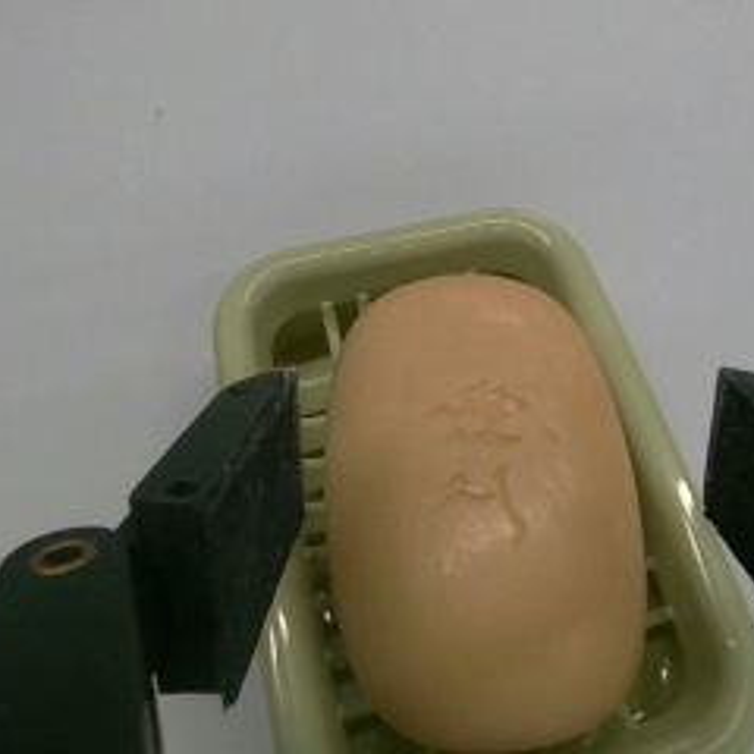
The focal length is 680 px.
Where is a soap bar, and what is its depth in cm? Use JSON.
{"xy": [482, 488], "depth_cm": 11.0}
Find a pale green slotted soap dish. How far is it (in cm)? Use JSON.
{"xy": [293, 306], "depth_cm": 15.5}
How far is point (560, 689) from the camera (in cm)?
10.3
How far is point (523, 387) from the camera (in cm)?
11.9
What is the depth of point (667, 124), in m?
0.214
